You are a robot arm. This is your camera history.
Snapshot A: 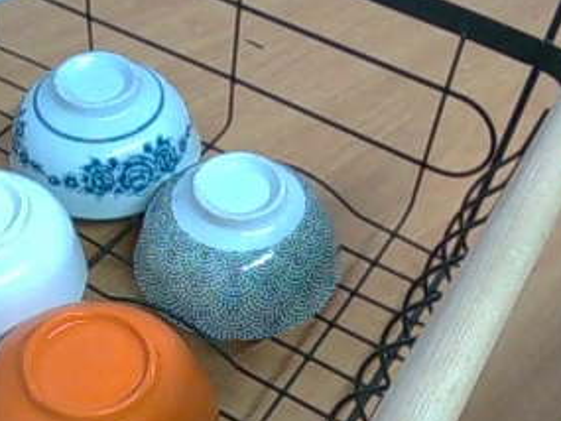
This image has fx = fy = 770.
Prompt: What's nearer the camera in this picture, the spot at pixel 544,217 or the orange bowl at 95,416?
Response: spot at pixel 544,217

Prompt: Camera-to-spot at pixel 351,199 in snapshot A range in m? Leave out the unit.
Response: 0.511

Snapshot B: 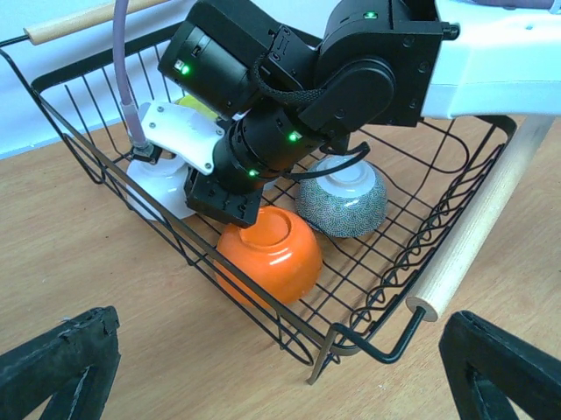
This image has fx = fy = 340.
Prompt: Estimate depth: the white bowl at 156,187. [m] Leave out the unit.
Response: 0.380

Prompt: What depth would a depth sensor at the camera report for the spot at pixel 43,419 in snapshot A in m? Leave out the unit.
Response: 0.304

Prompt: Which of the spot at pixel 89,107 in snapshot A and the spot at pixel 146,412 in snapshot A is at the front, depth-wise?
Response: spot at pixel 146,412 in snapshot A

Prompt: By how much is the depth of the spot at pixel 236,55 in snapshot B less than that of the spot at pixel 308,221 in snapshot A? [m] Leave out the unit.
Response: 0.193

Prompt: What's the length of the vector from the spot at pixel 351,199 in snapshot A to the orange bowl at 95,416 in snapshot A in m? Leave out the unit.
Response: 0.256

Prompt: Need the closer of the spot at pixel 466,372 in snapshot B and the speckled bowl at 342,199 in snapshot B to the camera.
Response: spot at pixel 466,372 in snapshot B

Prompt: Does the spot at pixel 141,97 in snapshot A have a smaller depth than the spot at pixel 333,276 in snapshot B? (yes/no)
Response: no

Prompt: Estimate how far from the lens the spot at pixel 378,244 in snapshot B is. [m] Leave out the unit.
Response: 0.421

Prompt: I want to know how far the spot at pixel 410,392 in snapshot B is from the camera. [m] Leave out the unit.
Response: 0.321

